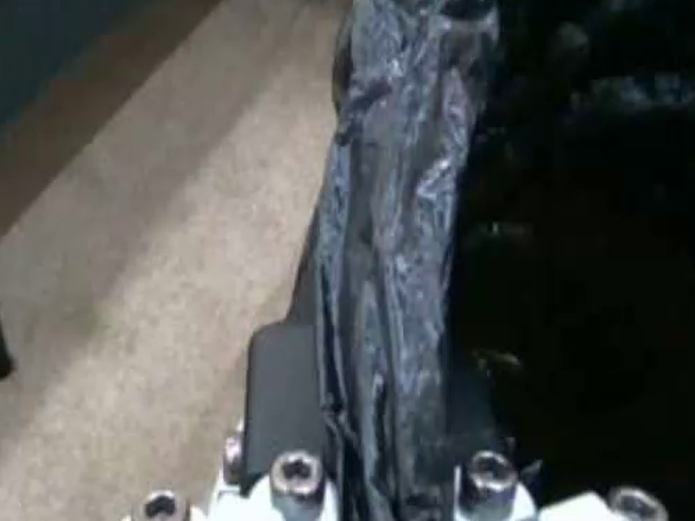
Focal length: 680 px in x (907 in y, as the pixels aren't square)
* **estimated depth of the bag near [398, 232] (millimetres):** 101
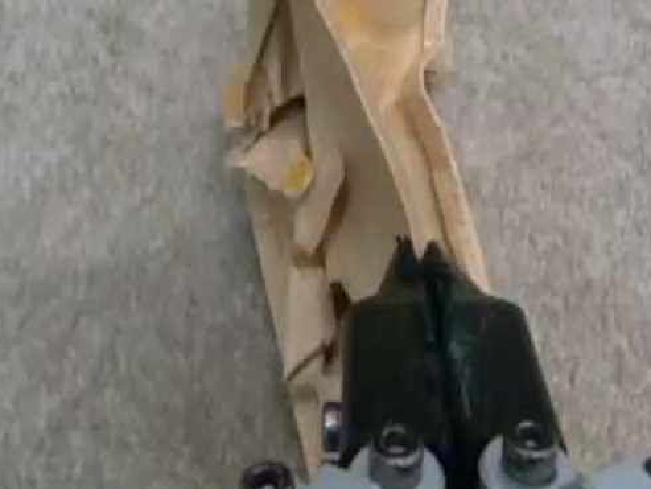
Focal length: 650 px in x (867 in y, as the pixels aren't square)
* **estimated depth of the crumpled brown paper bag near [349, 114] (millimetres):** 163
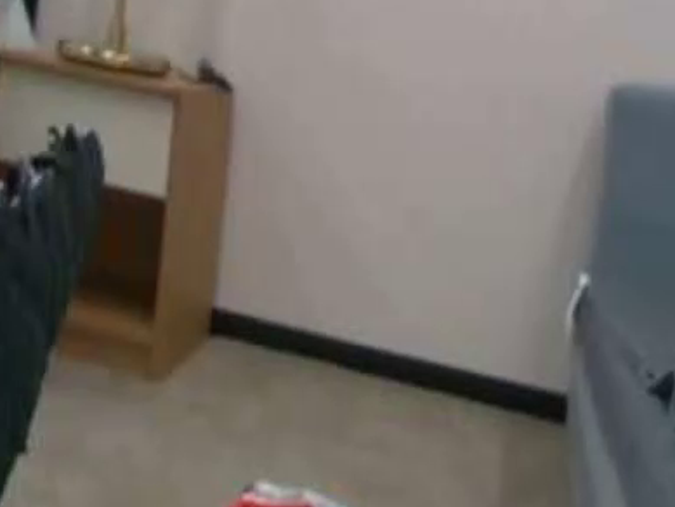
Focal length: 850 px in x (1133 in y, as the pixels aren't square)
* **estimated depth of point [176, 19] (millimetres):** 1987
